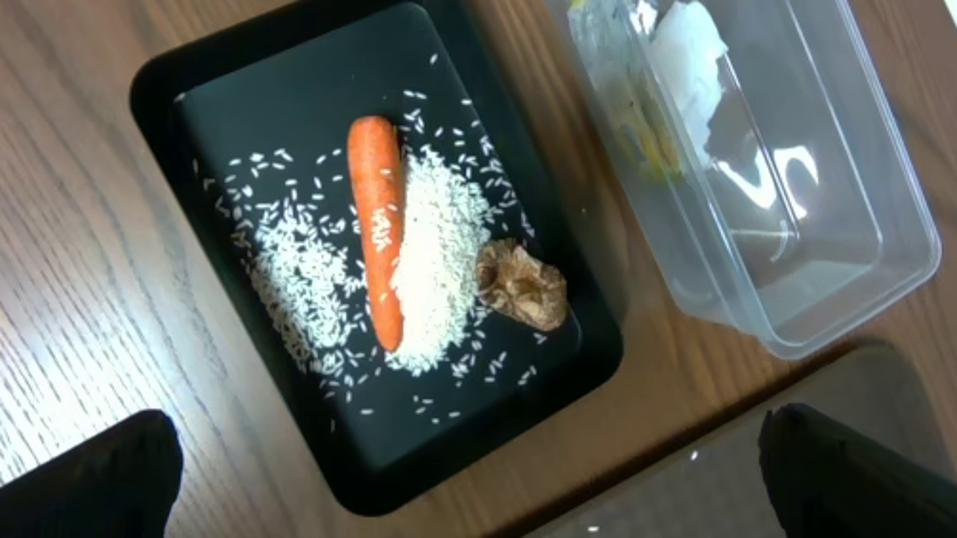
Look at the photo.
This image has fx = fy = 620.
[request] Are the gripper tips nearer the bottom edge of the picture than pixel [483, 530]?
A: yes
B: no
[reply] B
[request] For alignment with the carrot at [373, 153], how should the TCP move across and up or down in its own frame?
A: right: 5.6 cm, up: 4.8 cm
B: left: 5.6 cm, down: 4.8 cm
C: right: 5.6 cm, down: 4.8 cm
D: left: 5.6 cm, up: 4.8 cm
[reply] B
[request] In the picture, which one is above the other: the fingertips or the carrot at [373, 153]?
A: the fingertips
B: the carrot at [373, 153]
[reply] B
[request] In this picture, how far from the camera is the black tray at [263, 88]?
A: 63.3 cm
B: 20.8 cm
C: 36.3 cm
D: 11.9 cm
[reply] C
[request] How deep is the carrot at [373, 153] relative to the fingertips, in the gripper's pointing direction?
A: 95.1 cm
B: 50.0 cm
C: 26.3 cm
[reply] C
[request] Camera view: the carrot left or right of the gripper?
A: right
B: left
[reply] B
